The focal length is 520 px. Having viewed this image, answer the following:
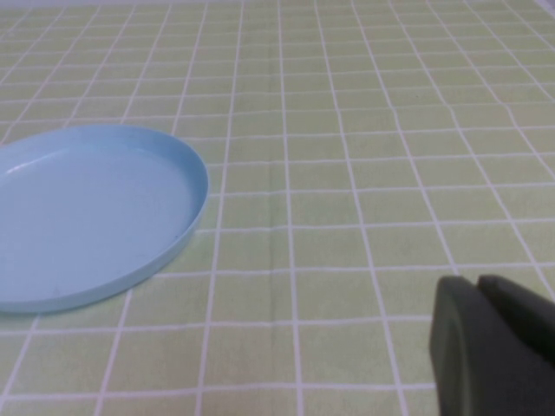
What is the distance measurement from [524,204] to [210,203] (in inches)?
8.45

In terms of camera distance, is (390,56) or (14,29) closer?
(390,56)

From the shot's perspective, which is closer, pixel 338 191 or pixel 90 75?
pixel 338 191

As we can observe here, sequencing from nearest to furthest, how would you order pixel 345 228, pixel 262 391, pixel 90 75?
pixel 262 391, pixel 345 228, pixel 90 75

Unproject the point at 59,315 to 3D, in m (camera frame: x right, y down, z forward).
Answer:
(-0.115, 0.056, 0.286)

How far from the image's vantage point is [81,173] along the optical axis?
0.39 m

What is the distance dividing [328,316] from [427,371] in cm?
5.7

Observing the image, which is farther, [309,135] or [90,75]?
[90,75]

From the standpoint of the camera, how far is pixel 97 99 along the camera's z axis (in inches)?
18.82

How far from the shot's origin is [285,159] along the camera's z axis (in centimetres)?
40.1

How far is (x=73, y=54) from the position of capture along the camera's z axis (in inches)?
21.82

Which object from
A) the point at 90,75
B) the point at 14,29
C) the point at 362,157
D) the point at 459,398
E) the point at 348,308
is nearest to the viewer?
the point at 459,398

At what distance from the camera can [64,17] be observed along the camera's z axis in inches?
25.07

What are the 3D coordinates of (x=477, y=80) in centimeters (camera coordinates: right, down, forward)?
(19.9, -12.8, 50.4)

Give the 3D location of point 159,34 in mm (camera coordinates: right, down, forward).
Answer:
(-126, -204, 596)

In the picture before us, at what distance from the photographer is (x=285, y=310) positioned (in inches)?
11.33

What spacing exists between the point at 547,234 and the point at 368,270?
12.2 centimetres

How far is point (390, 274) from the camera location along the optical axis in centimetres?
30.8

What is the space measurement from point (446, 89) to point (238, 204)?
0.824 ft

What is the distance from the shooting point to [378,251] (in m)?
0.32

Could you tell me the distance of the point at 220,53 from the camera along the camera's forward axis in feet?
1.83

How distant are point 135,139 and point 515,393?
15.08 inches
